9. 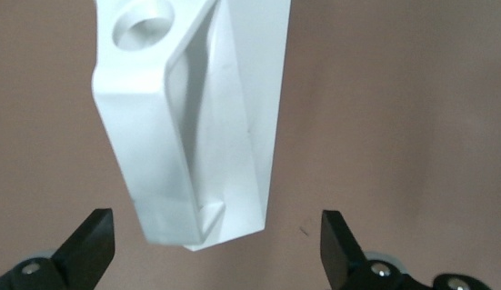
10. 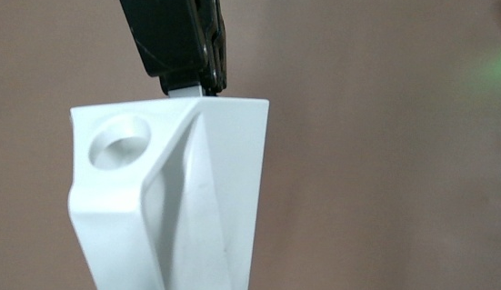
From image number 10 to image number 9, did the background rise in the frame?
Yes.
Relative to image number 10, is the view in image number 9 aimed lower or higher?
Lower.
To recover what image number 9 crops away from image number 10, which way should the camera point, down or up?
Up.
